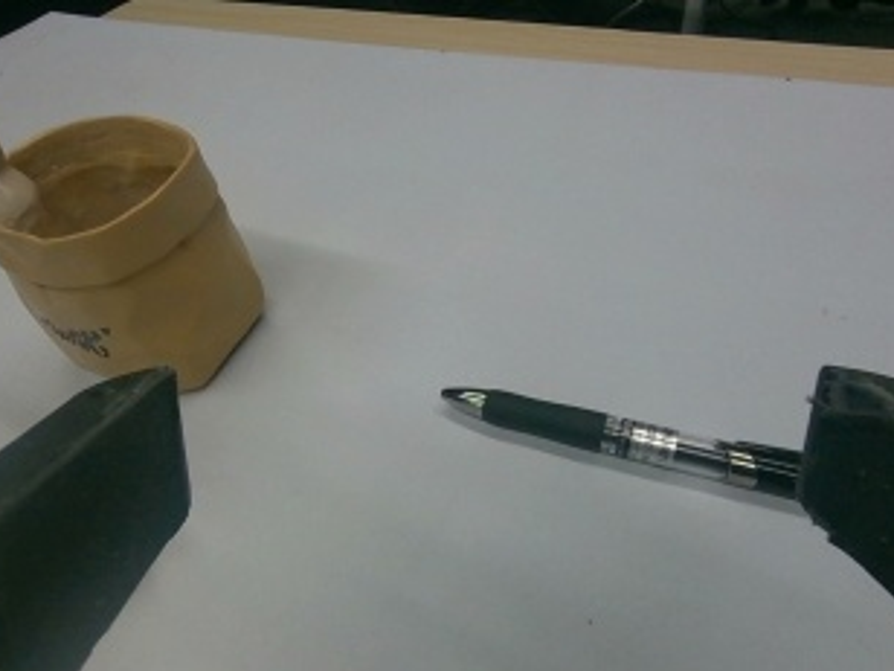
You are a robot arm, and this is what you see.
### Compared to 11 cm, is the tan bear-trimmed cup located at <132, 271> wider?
No.

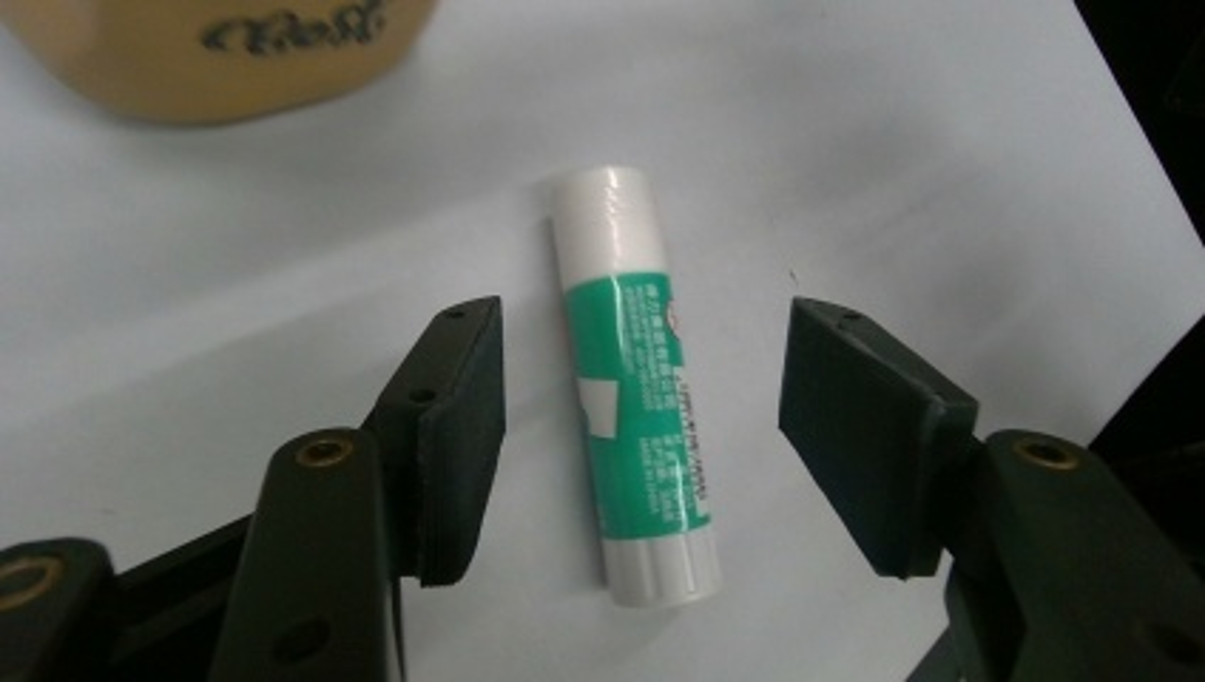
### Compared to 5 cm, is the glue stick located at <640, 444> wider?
No.

